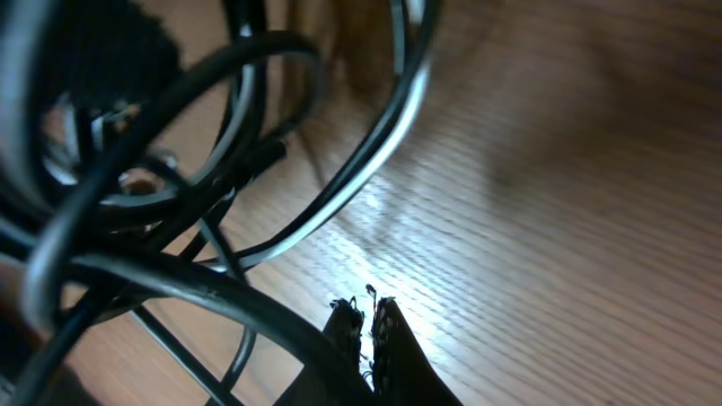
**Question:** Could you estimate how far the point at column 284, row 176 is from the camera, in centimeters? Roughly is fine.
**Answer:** 17 cm

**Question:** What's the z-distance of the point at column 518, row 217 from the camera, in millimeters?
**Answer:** 134 mm

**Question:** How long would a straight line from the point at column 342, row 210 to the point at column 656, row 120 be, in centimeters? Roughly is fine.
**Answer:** 12 cm

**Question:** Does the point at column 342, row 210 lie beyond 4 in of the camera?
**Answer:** yep

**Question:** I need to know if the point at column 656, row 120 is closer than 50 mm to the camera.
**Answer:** nope

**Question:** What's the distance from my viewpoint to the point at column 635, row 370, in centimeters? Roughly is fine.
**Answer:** 13 cm

